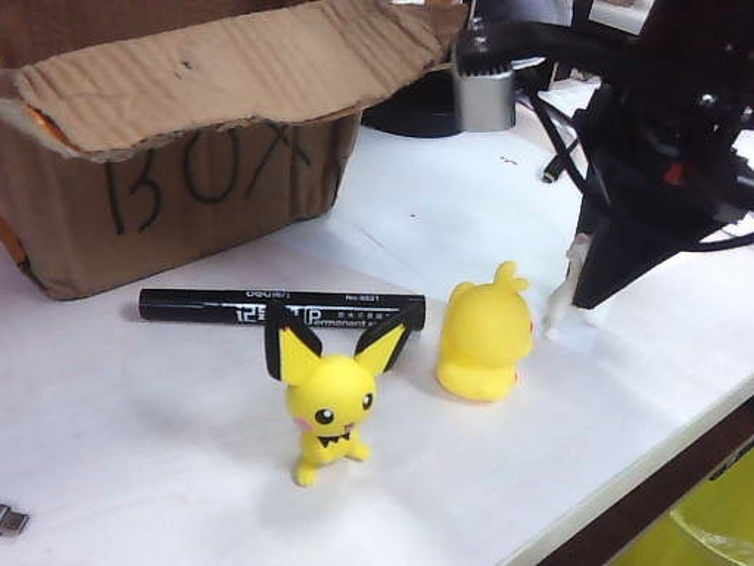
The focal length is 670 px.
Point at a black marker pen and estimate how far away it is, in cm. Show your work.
Position in the image: (357, 310)
Edges: (138, 304), (424, 312)
Span in pixels = sqrt((424 - 138)^2 + (312 - 304)^2) = 286 px
Actual span ≈ 13.7 cm
Depth = focal length * actual span / span in pixels = 670 * 13.7 / 286 = 32.1 cm
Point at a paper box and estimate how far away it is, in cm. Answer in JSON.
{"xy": [137, 136], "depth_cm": 22.1}
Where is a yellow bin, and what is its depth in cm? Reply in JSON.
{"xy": [750, 534], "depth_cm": 85.4}
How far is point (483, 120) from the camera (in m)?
0.279
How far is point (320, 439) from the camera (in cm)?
24.8
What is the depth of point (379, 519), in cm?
24.6
